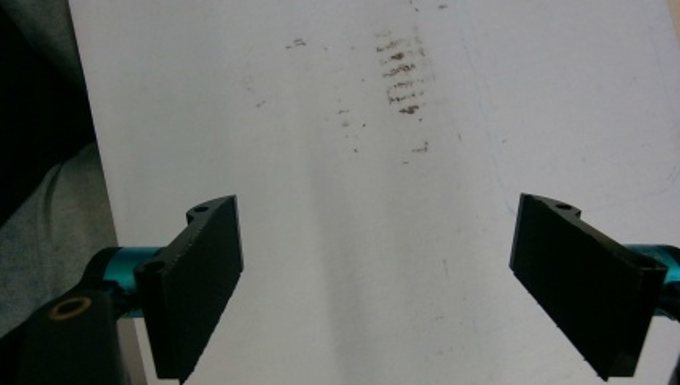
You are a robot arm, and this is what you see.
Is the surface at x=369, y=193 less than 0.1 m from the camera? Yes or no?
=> No
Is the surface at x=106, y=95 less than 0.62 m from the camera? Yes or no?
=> Yes
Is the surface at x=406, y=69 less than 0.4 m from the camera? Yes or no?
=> Yes
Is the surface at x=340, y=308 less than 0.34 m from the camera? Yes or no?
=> Yes
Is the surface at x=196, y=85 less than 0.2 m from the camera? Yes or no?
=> No
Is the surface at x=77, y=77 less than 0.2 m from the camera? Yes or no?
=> No
